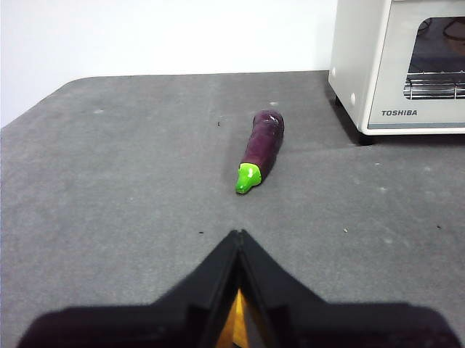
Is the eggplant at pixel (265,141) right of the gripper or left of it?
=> Right.
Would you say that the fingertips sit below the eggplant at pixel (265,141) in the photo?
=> Yes.
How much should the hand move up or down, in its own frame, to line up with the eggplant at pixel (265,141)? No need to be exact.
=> 0.03 m down.
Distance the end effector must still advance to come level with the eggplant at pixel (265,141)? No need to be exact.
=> 0.28 m.
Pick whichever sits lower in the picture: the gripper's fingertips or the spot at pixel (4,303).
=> The spot at pixel (4,303).
